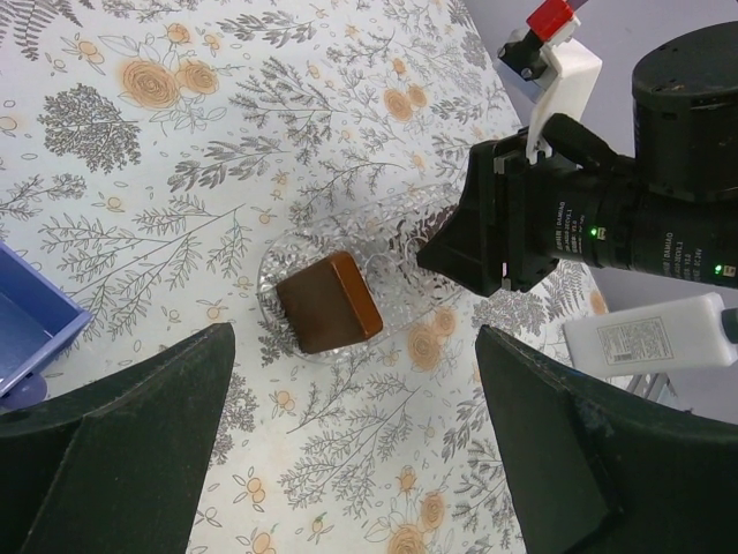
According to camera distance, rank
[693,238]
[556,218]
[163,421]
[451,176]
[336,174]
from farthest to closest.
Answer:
[451,176] > [336,174] > [556,218] > [693,238] > [163,421]

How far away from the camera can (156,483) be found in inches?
3.70

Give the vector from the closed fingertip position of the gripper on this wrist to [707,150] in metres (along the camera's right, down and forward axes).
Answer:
(0.142, -0.071, 0.032)

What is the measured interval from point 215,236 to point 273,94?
15.1 cm

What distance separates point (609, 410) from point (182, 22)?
0.410 metres

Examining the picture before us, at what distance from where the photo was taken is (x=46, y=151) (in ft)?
0.916

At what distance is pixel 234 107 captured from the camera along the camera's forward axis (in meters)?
0.370

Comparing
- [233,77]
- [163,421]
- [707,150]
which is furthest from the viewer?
[233,77]

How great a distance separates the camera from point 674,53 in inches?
7.34

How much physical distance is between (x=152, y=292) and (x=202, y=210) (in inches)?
2.83

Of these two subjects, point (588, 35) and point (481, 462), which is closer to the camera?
point (481, 462)

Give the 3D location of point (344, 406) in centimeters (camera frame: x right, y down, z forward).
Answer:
(-1.3, 10.0, 36.0)

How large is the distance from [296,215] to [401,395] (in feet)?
0.591

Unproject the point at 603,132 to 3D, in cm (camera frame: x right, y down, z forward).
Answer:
(34.5, -21.1, 63.5)

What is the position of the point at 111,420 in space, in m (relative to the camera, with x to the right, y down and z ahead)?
(-0.043, 0.024, 0.077)

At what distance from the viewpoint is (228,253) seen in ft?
1.100

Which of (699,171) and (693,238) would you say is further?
(693,238)

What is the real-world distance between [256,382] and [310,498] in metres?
0.092

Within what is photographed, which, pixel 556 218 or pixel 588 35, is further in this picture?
pixel 588 35

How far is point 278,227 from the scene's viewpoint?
366 mm

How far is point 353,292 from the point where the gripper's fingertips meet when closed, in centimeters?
13.9

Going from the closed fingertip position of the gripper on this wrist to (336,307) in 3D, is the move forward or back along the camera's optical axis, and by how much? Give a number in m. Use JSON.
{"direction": "forward", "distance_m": 0.147}

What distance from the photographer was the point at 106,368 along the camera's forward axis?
269 millimetres

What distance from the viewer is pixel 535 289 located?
1.858 ft

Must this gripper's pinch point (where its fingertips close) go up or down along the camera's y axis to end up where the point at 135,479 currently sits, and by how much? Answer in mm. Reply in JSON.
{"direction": "down", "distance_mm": 20}

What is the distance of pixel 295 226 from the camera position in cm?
37.6

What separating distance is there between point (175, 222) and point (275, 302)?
0.301ft
